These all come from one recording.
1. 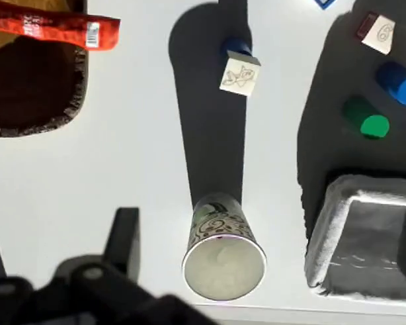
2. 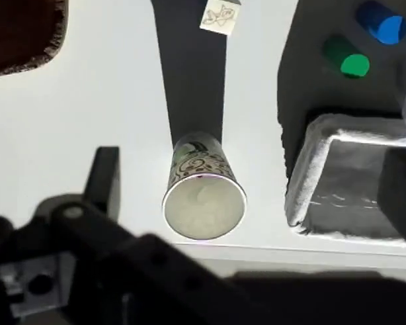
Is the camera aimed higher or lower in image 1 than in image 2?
higher
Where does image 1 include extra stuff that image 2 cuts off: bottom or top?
top
